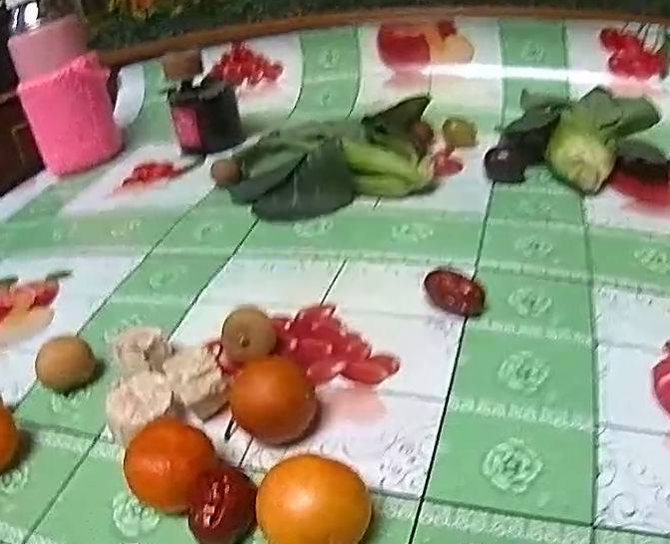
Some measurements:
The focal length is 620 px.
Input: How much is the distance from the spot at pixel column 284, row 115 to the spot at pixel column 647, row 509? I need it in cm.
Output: 48.4
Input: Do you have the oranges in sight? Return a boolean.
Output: true
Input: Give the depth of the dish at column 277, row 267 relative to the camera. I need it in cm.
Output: not in view
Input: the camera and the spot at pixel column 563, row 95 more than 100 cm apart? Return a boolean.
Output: false
